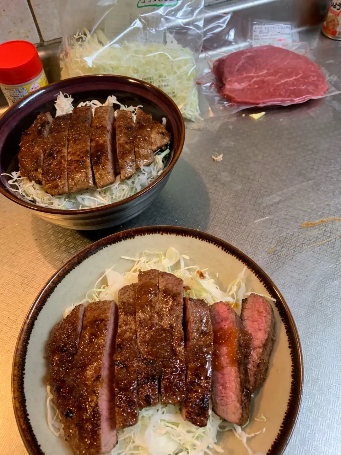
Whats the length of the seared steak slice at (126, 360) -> Around 10.2 cm.
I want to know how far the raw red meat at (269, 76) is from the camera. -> Around 59.3 cm.
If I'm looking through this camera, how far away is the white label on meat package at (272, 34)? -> Around 65.8 cm.
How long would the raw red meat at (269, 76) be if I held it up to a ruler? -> Around 13.9 cm.
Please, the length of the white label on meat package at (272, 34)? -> Around 5.4 cm.
